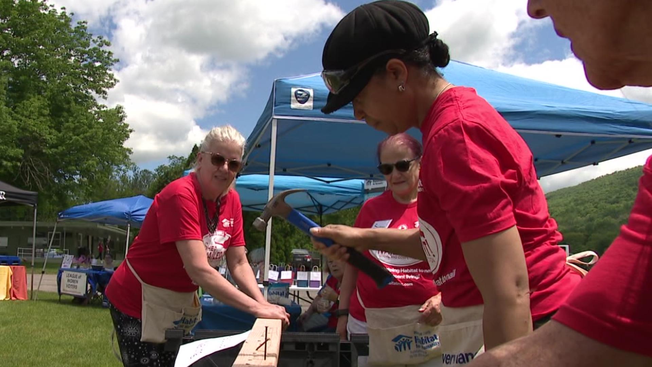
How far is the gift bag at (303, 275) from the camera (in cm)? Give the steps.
Endpoints: (302, 264), (302, 287)
True size ~ 40.5 cm
Size in the image = 287 - 264 = 23 px
Focal length ~ 530 px
Depth = focal length * true size / size in the image = 530 * 40.5 / 23 = 933.3 cm
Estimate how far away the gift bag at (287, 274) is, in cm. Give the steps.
Endpoints: (289, 264), (289, 284)
True size ~ 33.9 cm
Size in the image = 284 - 264 = 20 px
Depth = focal length * true size / size in the image = 530 * 33.9 / 20 = 898.4 cm
